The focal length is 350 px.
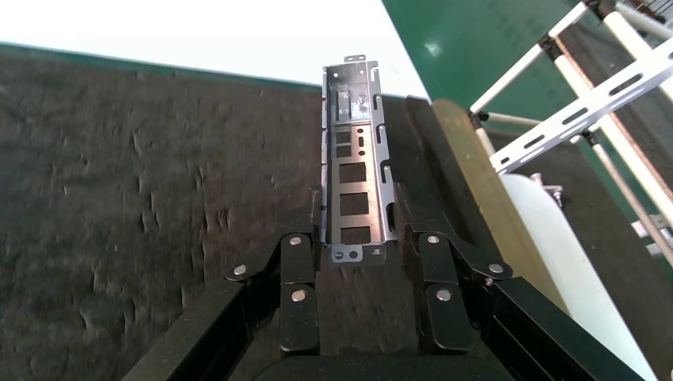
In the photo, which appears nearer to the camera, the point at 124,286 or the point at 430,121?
the point at 124,286

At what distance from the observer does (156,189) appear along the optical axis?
0.173 m

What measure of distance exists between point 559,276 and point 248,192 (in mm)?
304

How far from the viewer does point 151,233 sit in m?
0.162

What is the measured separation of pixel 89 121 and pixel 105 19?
10.9cm

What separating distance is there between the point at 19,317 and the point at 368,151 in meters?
0.163

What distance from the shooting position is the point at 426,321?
0.088 meters

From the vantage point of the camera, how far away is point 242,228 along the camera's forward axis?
183 mm

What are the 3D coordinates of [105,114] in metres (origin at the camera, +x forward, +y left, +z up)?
(0.182, 0.123, 0.043)

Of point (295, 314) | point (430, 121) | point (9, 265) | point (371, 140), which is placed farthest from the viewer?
point (430, 121)

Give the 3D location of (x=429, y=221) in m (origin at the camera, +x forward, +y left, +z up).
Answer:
(0.133, -0.036, -0.010)

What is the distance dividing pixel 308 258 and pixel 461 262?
0.166ft

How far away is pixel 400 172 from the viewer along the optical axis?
0.848 ft

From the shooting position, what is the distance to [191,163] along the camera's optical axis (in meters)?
0.189

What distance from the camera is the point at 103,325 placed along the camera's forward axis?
136 mm

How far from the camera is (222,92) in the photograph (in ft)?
0.737

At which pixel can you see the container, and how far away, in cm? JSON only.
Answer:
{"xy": [142, 199], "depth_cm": 16.7}
